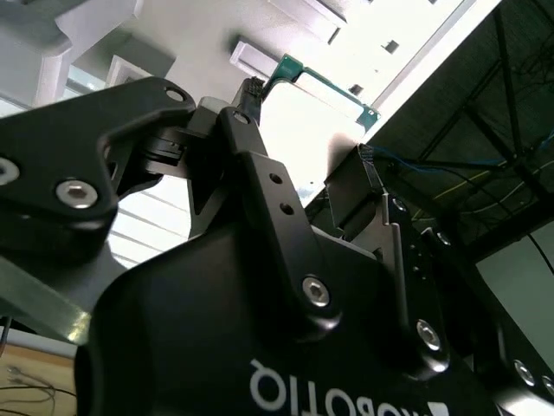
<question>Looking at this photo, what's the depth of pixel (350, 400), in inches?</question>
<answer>I'd say 2.5 inches.</answer>
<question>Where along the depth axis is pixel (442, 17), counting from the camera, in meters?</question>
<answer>Estimated at 0.239 meters.</answer>
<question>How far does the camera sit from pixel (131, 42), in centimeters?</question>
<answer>Pixel (131, 42) sits about 23.7 centimeters away.</answer>
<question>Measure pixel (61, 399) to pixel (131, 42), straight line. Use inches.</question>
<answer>Roughly 47.3 inches.</answer>
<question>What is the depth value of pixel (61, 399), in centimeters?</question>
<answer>The depth is 103.8 centimeters.</answer>
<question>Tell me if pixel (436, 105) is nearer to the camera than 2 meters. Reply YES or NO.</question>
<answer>YES</answer>
